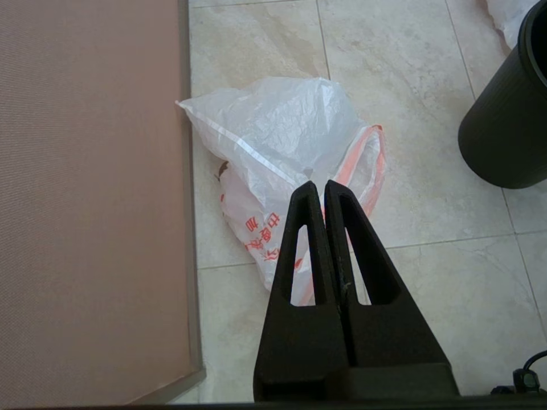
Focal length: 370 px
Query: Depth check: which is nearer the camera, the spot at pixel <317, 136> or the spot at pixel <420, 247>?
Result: the spot at pixel <317, 136>
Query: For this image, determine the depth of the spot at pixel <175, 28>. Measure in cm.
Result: ~75.7 cm
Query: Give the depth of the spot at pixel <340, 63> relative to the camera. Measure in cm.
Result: ~83.0 cm
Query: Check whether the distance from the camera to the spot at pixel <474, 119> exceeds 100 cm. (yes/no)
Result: no
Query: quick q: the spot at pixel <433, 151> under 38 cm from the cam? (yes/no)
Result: no
